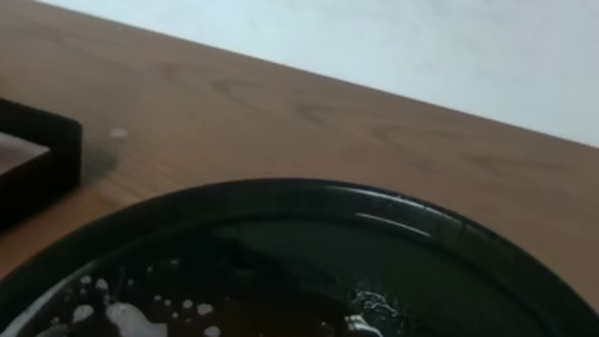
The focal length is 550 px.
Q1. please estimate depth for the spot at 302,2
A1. 64.8 cm

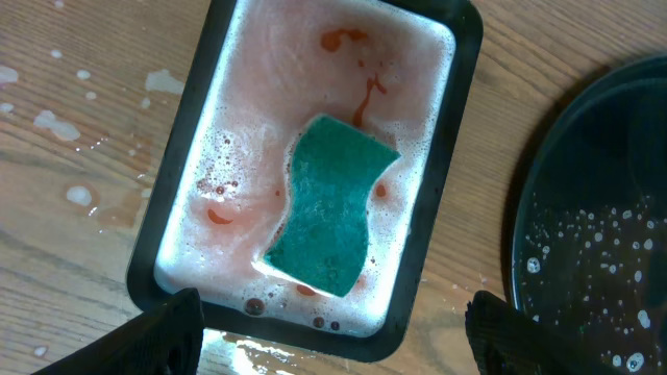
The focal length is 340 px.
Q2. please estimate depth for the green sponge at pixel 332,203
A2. 24.5 cm

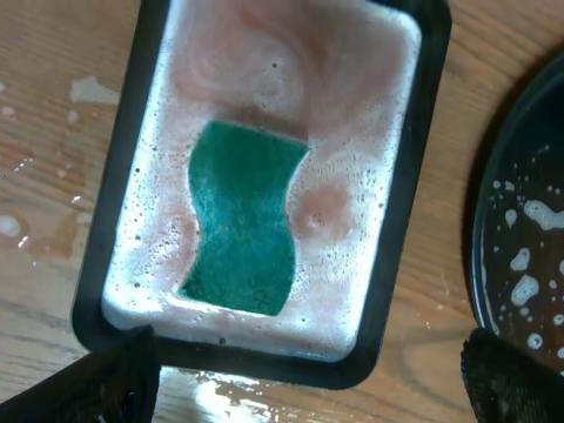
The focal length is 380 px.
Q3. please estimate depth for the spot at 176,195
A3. 25.7 cm

